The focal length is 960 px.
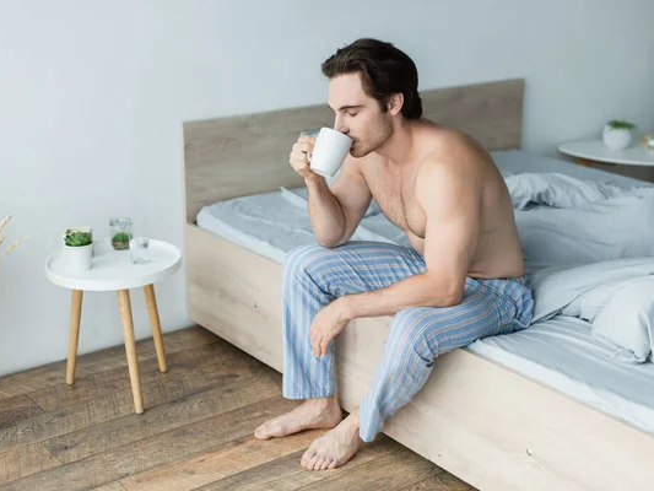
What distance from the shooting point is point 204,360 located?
2.88 meters

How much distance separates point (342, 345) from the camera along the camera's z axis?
7.94 feet

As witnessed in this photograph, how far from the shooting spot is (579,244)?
255 centimetres

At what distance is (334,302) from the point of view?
2176 mm

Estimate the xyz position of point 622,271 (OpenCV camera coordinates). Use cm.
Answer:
(67, 6, 216)

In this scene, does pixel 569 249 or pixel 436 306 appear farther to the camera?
pixel 569 249

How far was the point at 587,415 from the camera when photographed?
180 cm

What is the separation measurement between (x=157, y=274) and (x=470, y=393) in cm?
87

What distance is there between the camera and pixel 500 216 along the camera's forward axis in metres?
2.19

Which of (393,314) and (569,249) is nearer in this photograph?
(393,314)

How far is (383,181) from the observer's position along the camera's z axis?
2313 millimetres

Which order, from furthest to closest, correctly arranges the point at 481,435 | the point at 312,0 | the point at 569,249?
the point at 312,0 → the point at 569,249 → the point at 481,435

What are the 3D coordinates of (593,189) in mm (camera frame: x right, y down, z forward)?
(841, -176, 3027)

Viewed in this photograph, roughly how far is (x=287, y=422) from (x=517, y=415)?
67cm

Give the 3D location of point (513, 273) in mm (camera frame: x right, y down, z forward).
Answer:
(438, 65, 2249)

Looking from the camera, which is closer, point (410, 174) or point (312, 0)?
point (410, 174)

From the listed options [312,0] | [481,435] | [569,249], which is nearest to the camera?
[481,435]

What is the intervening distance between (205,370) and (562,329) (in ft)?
3.71

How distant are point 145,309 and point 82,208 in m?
0.39

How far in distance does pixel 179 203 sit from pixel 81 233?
1.80 ft

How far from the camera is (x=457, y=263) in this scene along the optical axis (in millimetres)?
2022

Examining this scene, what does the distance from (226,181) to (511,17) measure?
1.34 m

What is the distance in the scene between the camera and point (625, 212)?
2558 millimetres
